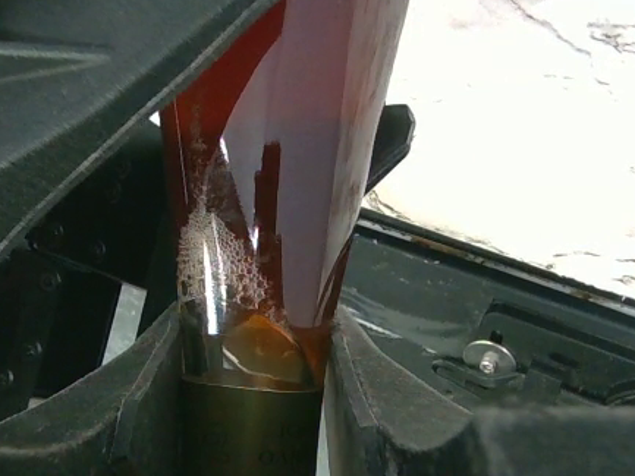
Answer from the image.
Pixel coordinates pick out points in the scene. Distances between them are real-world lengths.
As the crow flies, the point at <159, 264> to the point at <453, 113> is 163 millimetres.
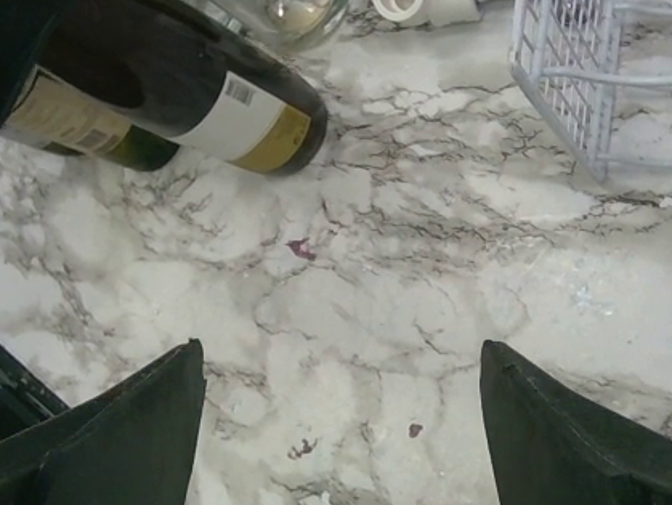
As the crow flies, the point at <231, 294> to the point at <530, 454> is 381 millimetres.
